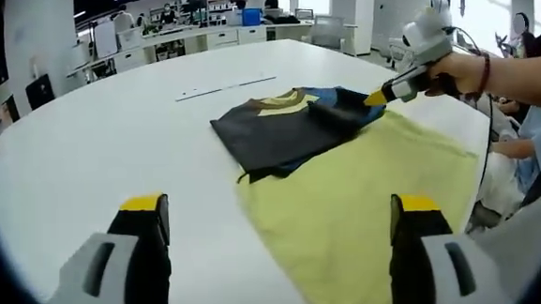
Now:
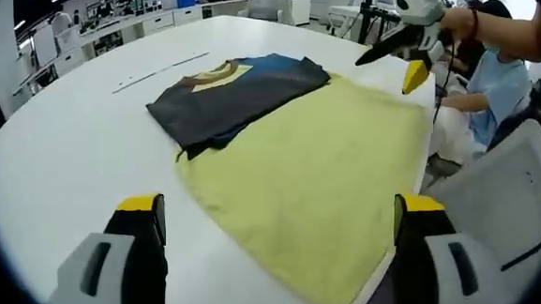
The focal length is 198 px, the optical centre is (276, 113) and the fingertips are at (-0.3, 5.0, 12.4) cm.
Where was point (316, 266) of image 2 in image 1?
[351, 300]
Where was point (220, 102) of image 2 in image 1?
[286, 130]
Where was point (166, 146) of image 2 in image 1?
[228, 166]
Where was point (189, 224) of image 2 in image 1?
[239, 244]
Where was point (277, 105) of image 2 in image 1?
[341, 141]
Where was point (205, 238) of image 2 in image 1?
[251, 259]
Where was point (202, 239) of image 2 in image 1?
[247, 259]
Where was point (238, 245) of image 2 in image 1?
[284, 271]
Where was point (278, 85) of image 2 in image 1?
[344, 120]
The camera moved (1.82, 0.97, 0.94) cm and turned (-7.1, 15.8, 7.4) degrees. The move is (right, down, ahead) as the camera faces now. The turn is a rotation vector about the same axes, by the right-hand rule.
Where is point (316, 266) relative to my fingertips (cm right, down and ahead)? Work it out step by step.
Match in image 1: (351, 300)
Lens distortion: too large to triangulate
Depth by eye: about 12.9 cm
Right of the camera: about 3.3 cm
Down from the camera: about 13.0 cm
From the fingertips = (right, down, depth) - fingertips = (3.3, 13.0, 12.9) - (-0.3, 5.0, 12.4) = (3.6, 8.0, 0.5) cm
Between the fingers? no
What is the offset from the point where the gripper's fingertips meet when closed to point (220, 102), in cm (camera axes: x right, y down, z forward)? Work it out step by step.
Match in image 1: (286, 130)
Lens distortion: too large to triangulate
Depth by eye: about 31.4 cm
Right of the camera: about -9.1 cm
Down from the camera: about -1.8 cm
From the fingertips = (right, down, depth) - fingertips = (-9.1, -1.8, 31.4) - (-0.3, 5.0, 12.4) = (-8.8, -6.8, 19.0) cm
Between the fingers? no
